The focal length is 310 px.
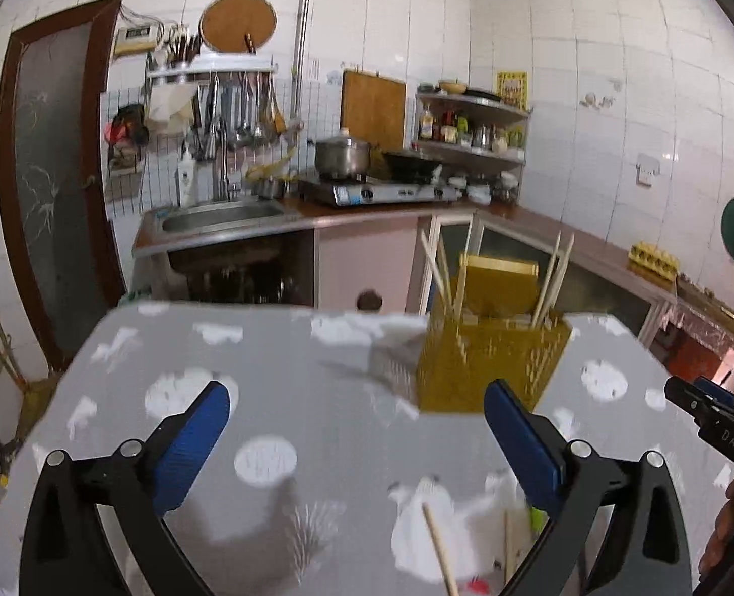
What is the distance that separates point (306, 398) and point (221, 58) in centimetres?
143.1

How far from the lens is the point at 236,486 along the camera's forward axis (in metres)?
0.229

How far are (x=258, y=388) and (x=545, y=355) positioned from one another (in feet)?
1.082

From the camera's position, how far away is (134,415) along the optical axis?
10.32 inches

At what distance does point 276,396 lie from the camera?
0.336 m

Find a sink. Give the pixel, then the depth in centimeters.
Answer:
(219,218), 99.0 centimeters

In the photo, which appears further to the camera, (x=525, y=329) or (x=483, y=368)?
(x=483, y=368)

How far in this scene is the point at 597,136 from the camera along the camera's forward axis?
1.244 m

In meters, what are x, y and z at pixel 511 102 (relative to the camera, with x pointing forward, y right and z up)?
(1.630, 0.984, 1.310)

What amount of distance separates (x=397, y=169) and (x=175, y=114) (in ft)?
3.475

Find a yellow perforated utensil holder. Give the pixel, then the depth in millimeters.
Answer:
(493, 367), 305 millimeters

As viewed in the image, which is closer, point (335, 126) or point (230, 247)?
point (230, 247)

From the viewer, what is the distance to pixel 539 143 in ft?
5.187

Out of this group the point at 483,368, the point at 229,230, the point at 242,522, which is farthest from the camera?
the point at 229,230

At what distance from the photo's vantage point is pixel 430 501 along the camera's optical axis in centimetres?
23.8

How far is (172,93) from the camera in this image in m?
0.839

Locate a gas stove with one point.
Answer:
[380, 191]

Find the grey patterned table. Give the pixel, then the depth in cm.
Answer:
(274, 379), 35.9 cm

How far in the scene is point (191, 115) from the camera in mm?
959

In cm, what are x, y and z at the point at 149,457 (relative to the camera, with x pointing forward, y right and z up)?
(5.8, -5.6, -4.2)

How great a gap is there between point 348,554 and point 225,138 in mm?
1394
